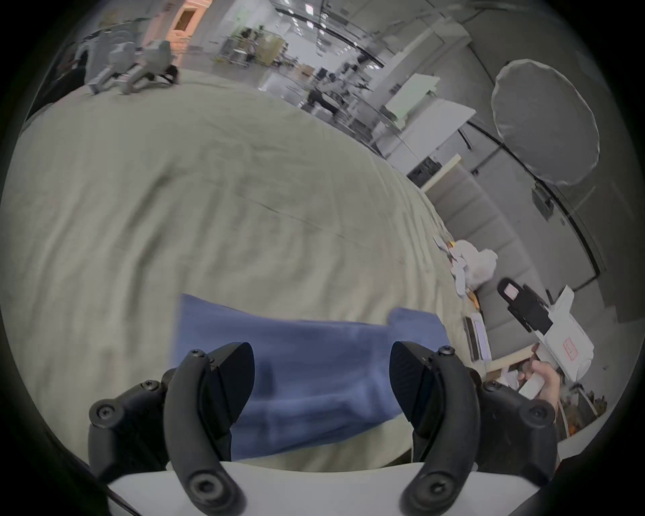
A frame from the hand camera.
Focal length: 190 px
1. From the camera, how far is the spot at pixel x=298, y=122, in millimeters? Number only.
560
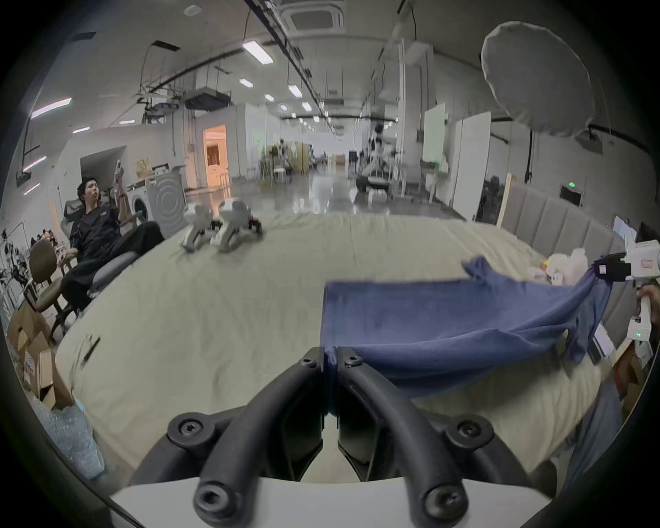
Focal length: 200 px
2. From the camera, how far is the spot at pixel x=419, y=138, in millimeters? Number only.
4340
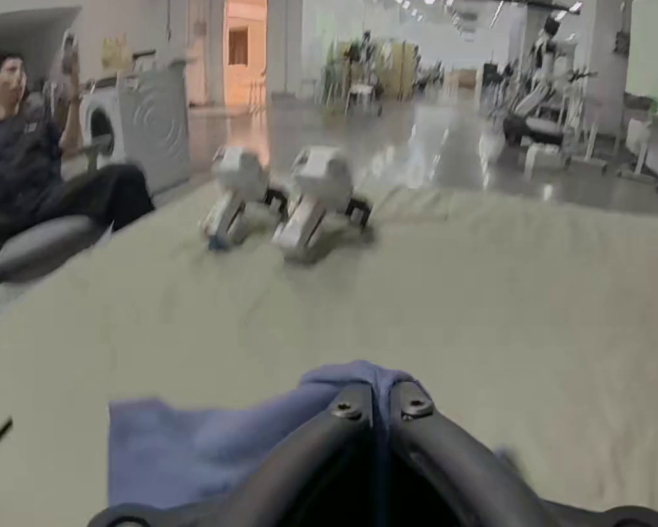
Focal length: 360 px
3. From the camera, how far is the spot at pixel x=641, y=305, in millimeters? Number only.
465
